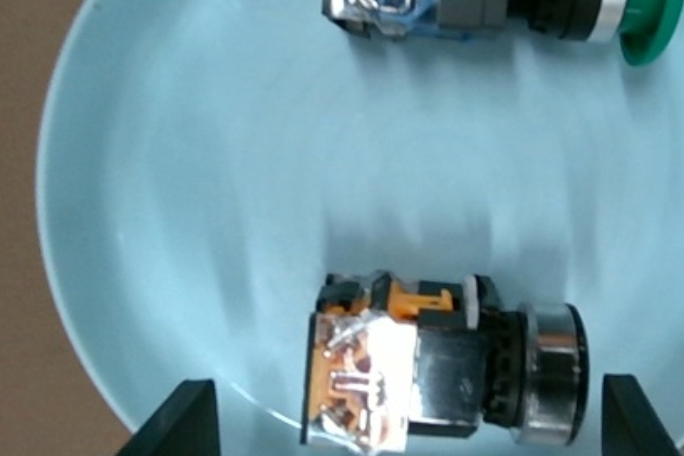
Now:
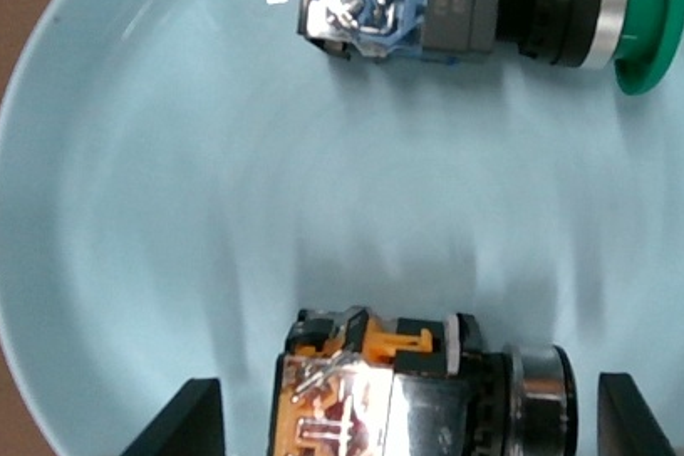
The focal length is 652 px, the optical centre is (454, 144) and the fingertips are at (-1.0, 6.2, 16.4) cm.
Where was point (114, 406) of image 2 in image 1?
[161, 365]
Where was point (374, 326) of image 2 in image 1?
[397, 287]
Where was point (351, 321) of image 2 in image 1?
[375, 283]
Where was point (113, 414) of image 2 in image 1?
[160, 372]
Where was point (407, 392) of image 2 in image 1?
[430, 346]
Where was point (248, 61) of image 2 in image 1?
[274, 41]
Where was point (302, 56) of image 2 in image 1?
[325, 35]
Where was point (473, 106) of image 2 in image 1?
[486, 79]
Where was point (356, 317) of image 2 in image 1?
[380, 280]
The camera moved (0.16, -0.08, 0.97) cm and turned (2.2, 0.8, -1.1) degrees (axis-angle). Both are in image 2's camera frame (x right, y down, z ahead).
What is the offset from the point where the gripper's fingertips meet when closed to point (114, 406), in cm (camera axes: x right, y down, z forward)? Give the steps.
In image 1: (161, 365)
Lens distortion: small
Without the rotation = (161, 365) rotated by (-2.2, -0.8, 1.1) degrees = (141, 389)
Disparity in x = 141 − 114 = 27 px
Pixels from centre = 141 − 454 = -313 px
Depth = (focal length × move right − pixels from centre × move ahead) ÷ disparity = (652 × 0.16 − (-313) × 0.97) ÷ 27 = (104.32 − (-303.61)) ÷ 27 = 407.93 ÷ 27 = 15.1 cm
Right of the camera = (x − centre x) × depth ÷ focal length = (114 − 454) × 15.1 ÷ 652 = -7.9 cm
Down from the camera = (y − centre y) × depth ÷ focal length = (406 − 144) × 15.1 ÷ 652 = 6.1 cm
From the fingertips = (right, down, depth) − fingertips = (-7.9, 6.1, 15.1) − (-1.0, 6.2, 16.4) = (-6.9, -0.1, -1.3) cm
Is that point where the fingertips would close? no
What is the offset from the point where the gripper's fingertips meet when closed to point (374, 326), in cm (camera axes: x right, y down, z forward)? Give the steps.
In image 1: (397, 287)
Lens distortion: small
Without the rotation = (397, 287) rotated by (-2.2, -0.8, 1.1) degrees = (384, 312)
Disparity in y = 312 − 326 = -14 px
Pixels from centre = 312 − 144 = 168 px
Depth = (focal length × move down − pixels from centre × move ahead) ÷ disparity = (652 × (-0.08) − 168 × 0.97) ÷ (-14) = (-52.16 − 162.96) ÷ (-14) = -215.12 ÷ (-14) = 15.4 cm
Right of the camera = (x − centre x) × depth ÷ focal length = (374 − 454) × 15.4 ÷ 652 = -1.9 cm
Down from the camera = (y − centre y) × depth ÷ focal length = (326 − 144) × 15.4 ÷ 652 = 4.3 cm
From the fingertips = (right, down, depth) − fingertips = (-1.9, 4.3, 15.4) − (-1.0, 6.2, 16.4) = (-0.9, -1.9, -1.0) cm
Is that point where the fingertips would close? no
